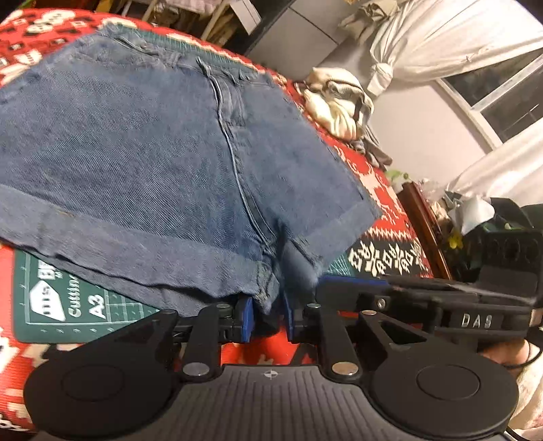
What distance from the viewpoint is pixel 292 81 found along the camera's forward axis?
0.52 meters

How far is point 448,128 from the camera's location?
1.00 meters

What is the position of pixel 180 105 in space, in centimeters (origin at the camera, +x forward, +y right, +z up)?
(21.5, -9.1, 12.9)

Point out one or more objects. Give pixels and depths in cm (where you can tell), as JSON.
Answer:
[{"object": "bundled cream garment", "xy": [335, 102], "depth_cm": 45.5}, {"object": "red patterned cloth", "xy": [384, 210]}, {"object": "green cutting mat", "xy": [68, 301], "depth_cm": 9.9}]

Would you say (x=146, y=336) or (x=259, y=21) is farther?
(x=259, y=21)

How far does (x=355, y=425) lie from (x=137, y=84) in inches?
11.24

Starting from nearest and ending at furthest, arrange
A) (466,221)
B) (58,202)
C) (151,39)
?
(58,202), (151,39), (466,221)

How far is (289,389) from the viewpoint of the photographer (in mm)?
52

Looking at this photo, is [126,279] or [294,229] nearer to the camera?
[126,279]

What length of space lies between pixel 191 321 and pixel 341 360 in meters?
0.06

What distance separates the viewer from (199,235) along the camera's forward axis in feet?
0.54

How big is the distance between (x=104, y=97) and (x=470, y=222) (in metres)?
0.91

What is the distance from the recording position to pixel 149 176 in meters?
0.16

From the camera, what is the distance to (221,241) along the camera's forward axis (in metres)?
0.17

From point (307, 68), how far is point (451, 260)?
161.2cm

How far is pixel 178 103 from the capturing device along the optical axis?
215mm

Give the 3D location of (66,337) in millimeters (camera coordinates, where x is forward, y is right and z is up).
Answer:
(90, -106, -52)

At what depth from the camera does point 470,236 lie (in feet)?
2.11
